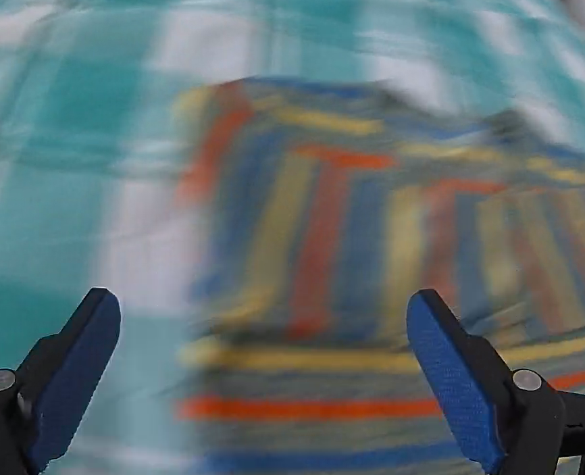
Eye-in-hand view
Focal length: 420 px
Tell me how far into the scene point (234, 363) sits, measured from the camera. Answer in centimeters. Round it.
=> 20cm
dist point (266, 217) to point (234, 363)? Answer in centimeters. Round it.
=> 9cm
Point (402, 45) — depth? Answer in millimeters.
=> 367mm
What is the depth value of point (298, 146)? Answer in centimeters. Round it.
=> 27cm
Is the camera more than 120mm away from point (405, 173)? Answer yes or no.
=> yes
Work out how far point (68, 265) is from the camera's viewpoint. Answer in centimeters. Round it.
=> 20cm
